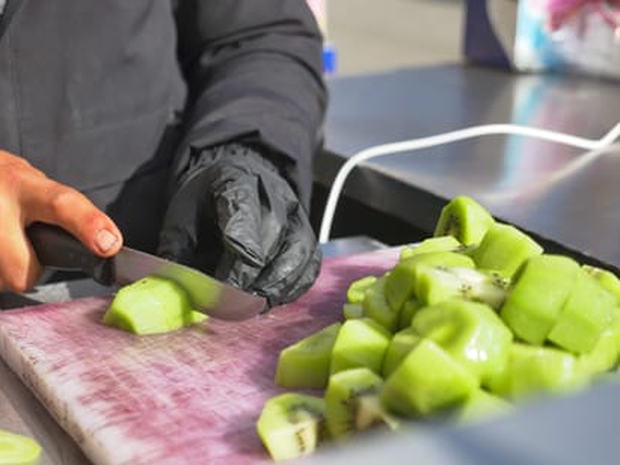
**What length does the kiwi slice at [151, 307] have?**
0.07 m

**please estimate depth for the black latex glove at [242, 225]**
1.22 m

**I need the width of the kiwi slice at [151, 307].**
0.04 m

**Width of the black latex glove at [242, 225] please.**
0.09 m

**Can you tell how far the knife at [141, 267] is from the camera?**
1.22 m

